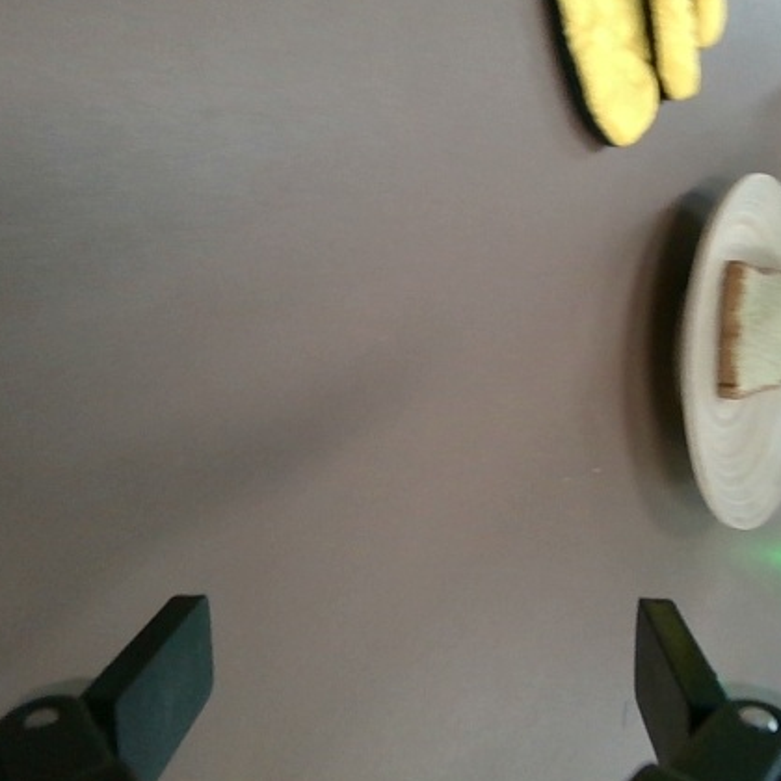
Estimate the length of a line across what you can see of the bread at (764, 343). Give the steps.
Physical size ≈ 10.2 cm
Edge pixels: (763, 389), (768, 270)
Size in the image = √((768 − 763)² + (389 − 270)²) = 119 px
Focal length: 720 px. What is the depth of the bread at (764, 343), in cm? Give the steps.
Distance from the camera = focal length × physical size / size in the image = 720 × 10.2 / 119 = 61.7 cm
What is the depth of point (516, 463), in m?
0.42
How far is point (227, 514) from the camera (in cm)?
27.5
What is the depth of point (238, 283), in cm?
27.4
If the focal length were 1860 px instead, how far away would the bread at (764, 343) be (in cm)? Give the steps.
Distance from the camera = focal length × physical size / size in the image = 1860 × 10.2 / 119 = 159.4 cm
